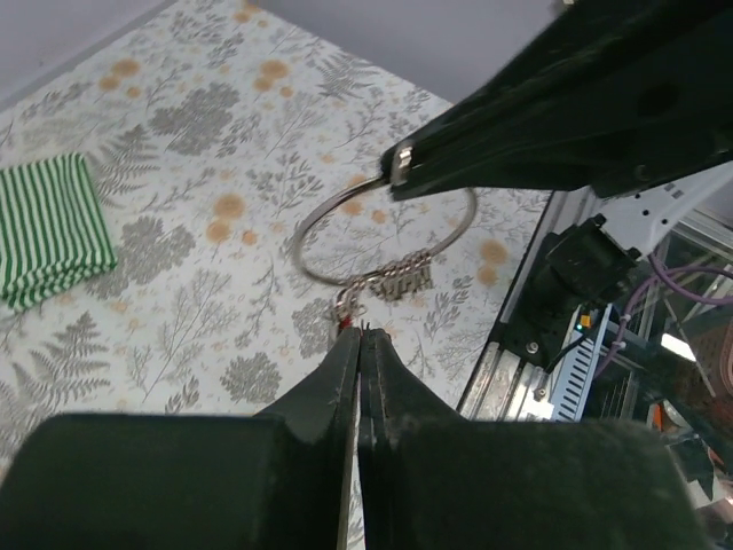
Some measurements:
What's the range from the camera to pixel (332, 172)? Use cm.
63.2 centimetres

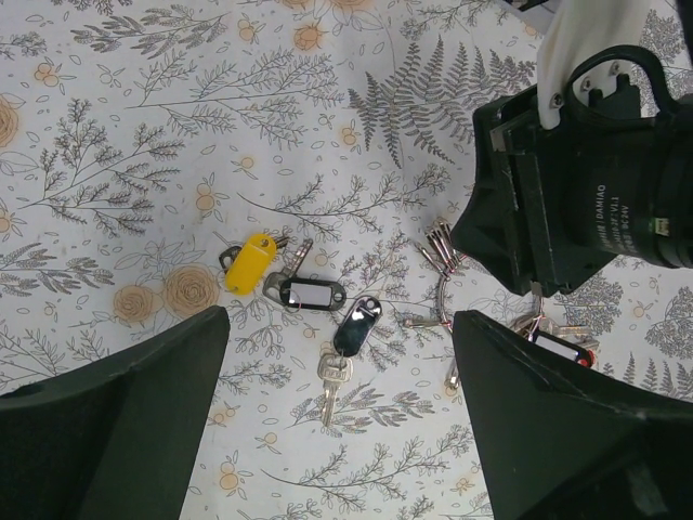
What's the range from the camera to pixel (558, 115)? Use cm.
17.2 centimetres

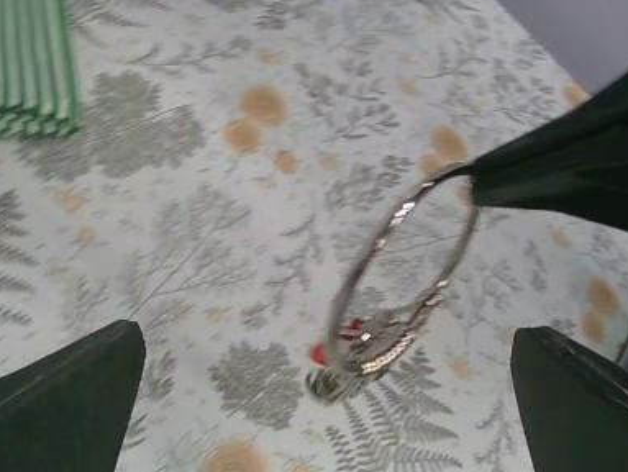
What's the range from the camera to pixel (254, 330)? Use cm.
42.8 centimetres

